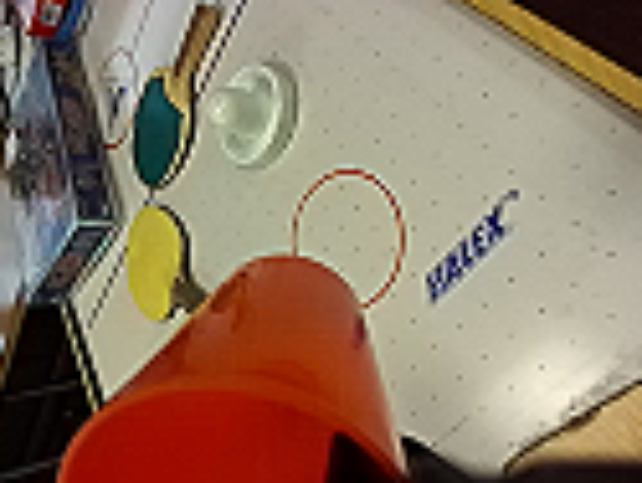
> How far off is the orange bowl at column 249, row 387 from whoever took this picture? Round it. Reply in plain English.
9 cm from the camera.
> Pixel column 274, row 244 nearer to the lens than pixel column 115, row 238?
yep
> Okay, pixel column 598, row 310 versus pixel column 156, row 238: which one's closer to the camera? Reply in plain English.
That would be pixel column 598, row 310.
> which one is more distant pixel column 187, row 33 or pixel column 521, row 285
Reply in plain English.
Pixel column 187, row 33, I'd say.
> What's the length of the vector from pixel column 521, row 285 to the orange bowl at column 249, row 387? Round it. Reply in plain English.
About 26 cm, straight-line.
> Estimate the distance from the camera to pixel column 577, row 269. Round it. Reply in plain English.
About 29 cm from the camera.
